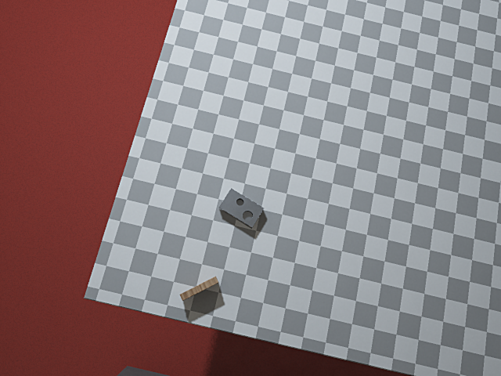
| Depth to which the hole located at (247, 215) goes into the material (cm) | 1.0 cm |
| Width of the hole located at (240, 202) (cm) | 1.5 cm |
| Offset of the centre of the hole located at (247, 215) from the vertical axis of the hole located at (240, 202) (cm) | 3.1 cm |
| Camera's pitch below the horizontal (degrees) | 77 degrees |
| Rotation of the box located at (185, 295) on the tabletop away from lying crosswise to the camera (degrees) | 26 degrees |
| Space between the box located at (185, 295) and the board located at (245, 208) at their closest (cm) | 11.3 cm |
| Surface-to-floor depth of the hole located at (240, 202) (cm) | 1.5 cm |
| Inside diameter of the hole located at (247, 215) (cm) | 2.0 cm |
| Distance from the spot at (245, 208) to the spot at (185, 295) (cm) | 19.6 cm |
